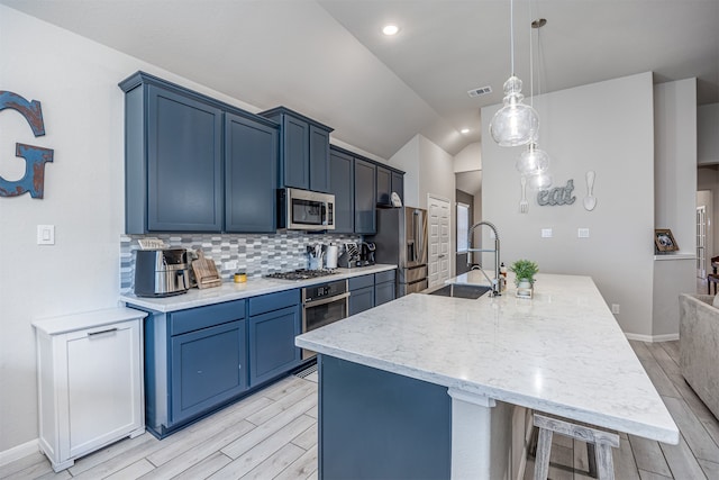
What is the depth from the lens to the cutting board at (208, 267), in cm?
267.2
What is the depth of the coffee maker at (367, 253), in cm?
477.3
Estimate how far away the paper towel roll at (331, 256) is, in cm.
407.4
